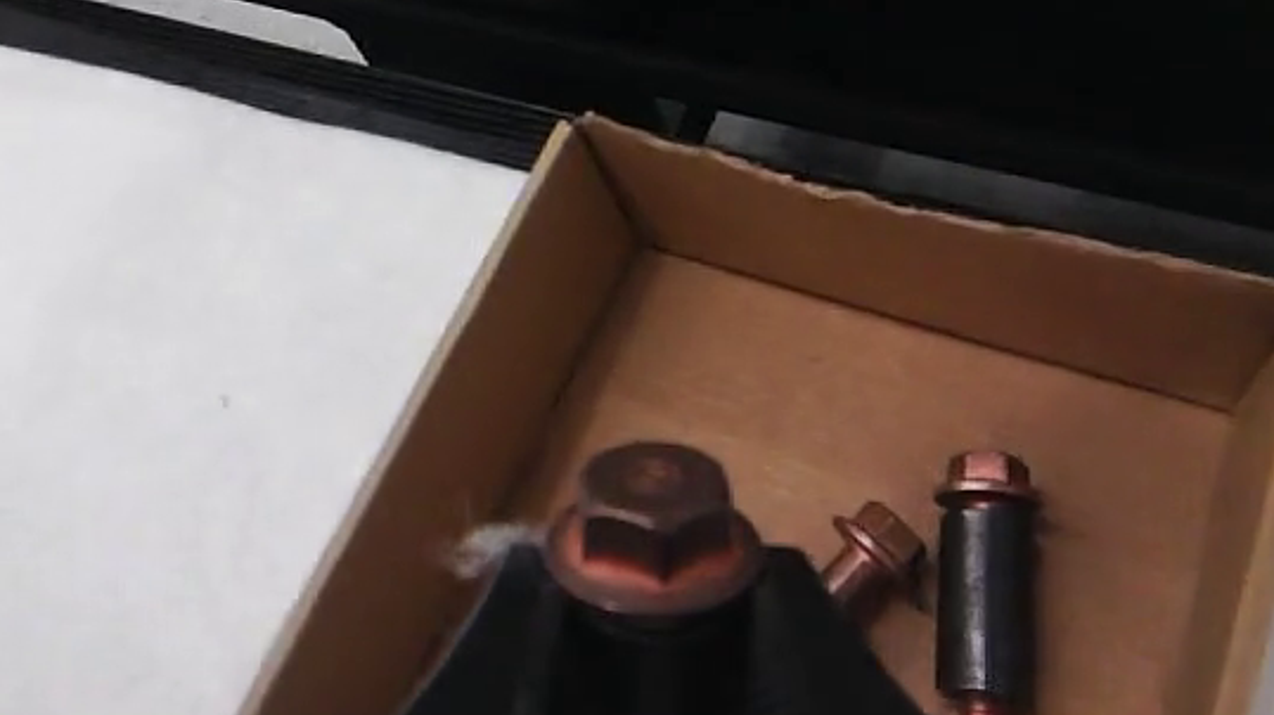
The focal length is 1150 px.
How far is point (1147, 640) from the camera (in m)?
0.225
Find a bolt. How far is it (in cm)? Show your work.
Position in the image: (879, 562)
Edge pixels: (855, 518), (886, 595)
Size in the image = sqrt((886 - 855)^2 + (595 - 518)^2) = 83 px
Real size ≈ 1.6 cm
Distance from the camera = focal length * real size / size in the image = 1150 * 1.6 / 83 = 22.2 cm
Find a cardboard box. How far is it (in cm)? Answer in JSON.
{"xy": [832, 337], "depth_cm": 26.9}
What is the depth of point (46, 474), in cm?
30.2
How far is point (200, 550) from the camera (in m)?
0.282
